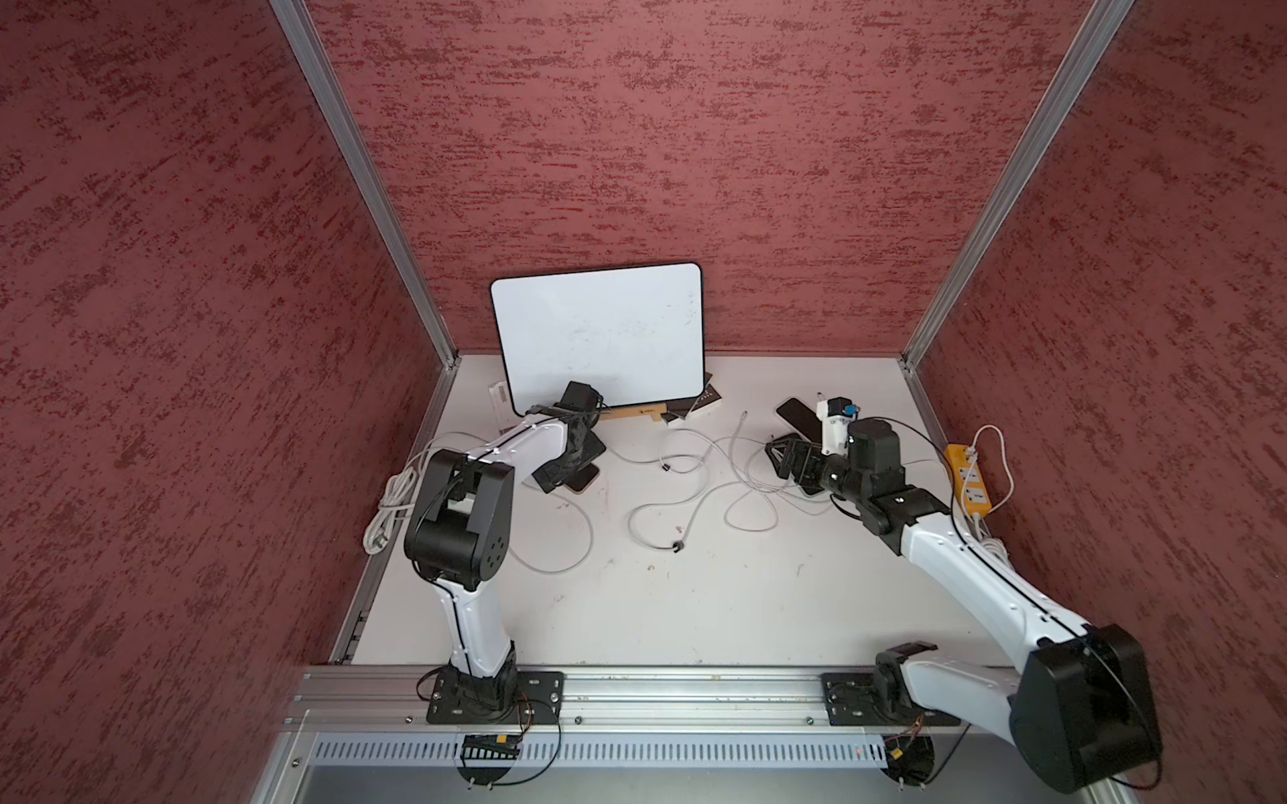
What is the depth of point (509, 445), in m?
0.595
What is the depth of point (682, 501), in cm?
96.9
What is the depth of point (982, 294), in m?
1.019
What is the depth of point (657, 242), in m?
1.027
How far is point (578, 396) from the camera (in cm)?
81.2
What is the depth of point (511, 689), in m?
0.686
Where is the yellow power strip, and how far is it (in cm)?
(962, 463), 101.7 cm
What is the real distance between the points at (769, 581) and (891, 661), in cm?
25.1
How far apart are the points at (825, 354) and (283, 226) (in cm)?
113.3
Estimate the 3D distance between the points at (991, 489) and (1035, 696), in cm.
65.9
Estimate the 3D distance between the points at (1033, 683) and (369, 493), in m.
1.033
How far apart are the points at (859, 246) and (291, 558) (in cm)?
117.4
